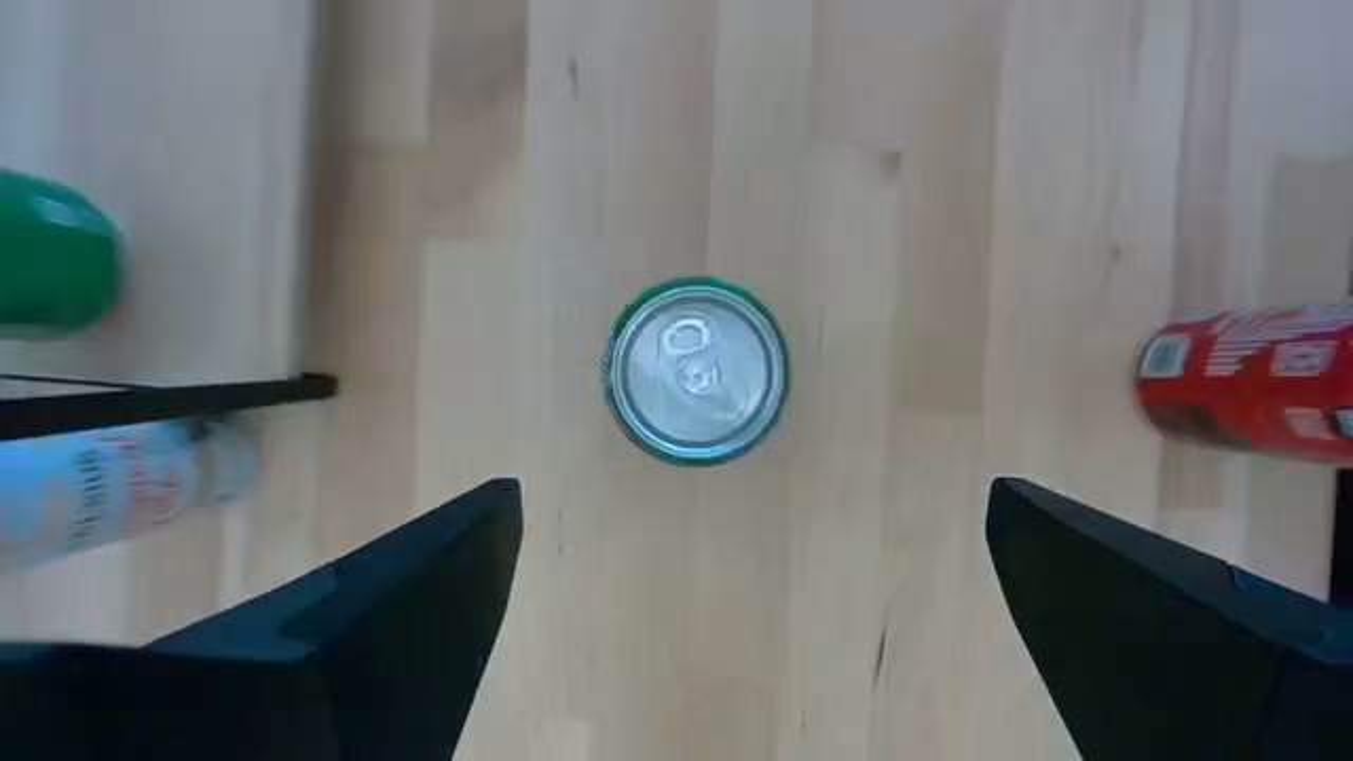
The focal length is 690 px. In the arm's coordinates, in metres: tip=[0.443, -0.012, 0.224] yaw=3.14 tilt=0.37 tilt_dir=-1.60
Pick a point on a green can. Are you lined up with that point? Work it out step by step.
Green can: pixel (698, 370)
Going straight down, the gripper lands at: (713, 455)
Offset right in the picture ≈ -0.004 m
Offset up in the picture ≈ 0.027 m
Picture right, in the arm's axes = (cos(yaw), sin(yaw)) = (cos(3.14), sin(3.14)) = (-1.000, 0.002)
Picture up, in the arm's axes = (-sin(yaw), cos(yaw)) = (-0.002, -1.000)
Move = offset right · picture right + offset up · picture up = -0.004 · (-1.000, 0.002) + 0.027 · (-0.002, -1.000) = (0.004, -0.027) m
Goal = tip + move = (0.443, -0.012) + (0.004, -0.027) = (0.447, -0.039) m
Distance to move = √(0.004² + (-0.027)²) = 0.027 m
Lined up (within 0.02 m)? 0.027 ≥ 0.02, so no
